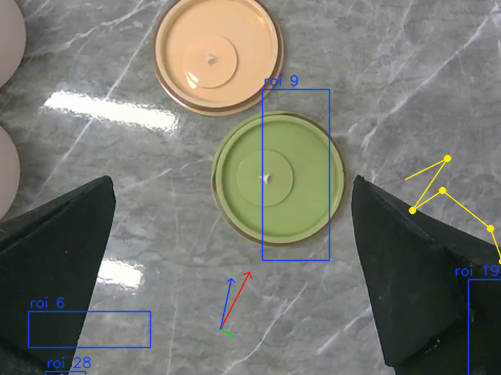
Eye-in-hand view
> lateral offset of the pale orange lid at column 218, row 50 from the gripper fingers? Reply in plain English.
Maybe 1.9 centimetres left.
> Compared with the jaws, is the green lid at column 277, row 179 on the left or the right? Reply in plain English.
Right, I think.
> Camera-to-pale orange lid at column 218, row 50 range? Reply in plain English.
The pale orange lid at column 218, row 50 sits about 35.9 centimetres away.
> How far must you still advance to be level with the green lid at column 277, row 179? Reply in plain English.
Something like 11.4 centimetres.
